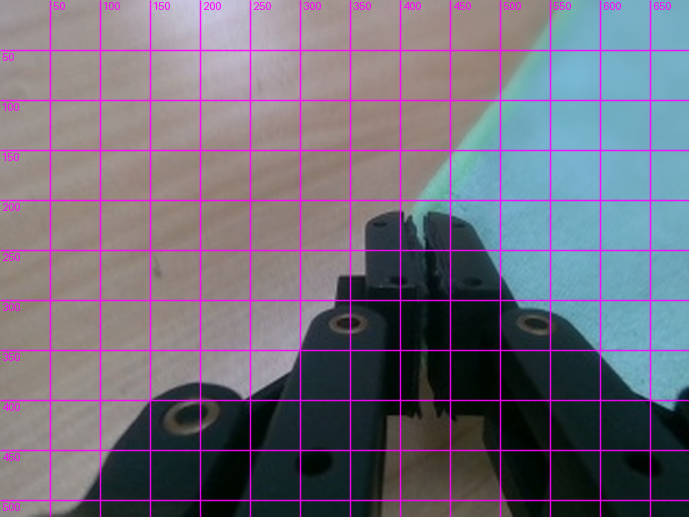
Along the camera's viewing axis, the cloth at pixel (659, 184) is 153 mm out.
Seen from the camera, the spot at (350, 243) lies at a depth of 144 mm.
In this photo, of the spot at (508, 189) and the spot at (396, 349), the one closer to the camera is the spot at (396, 349).
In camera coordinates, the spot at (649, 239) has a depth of 138 mm.
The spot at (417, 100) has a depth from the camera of 173 mm.
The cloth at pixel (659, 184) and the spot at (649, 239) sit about 28 mm from each other.
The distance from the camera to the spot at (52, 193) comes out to 153 mm.
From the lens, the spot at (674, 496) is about 44 mm away.
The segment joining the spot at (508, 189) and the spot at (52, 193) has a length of 145 mm.
